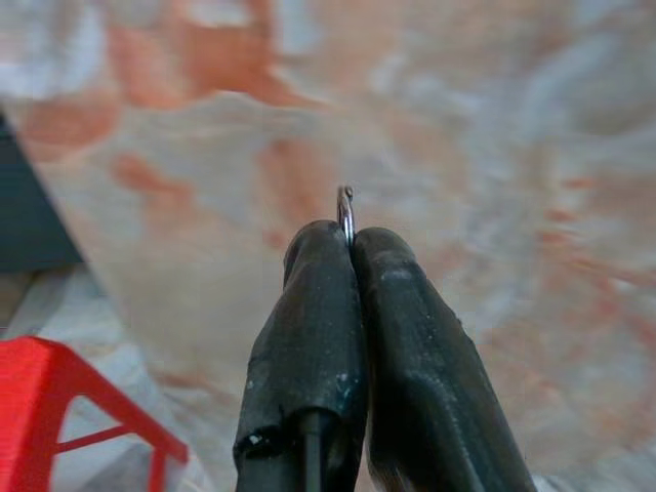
Question: Check if point (570,419) is closer to camera than point (17,23).
Answer: nope

Question: Is the separation between point (350,233) and the camera under 5.5 cm?
Answer: nope

Question: Of point (186,333) and point (130,33), which lies nearer to the camera?
Answer: point (130,33)

Question: Please report the distance between the lens and point (580,106). Give it in centimeters.
Answer: 22.6 cm

Question: Tell me the distance between the camera and point (625,169). Give it in centimeters.
Answer: 25.8 cm

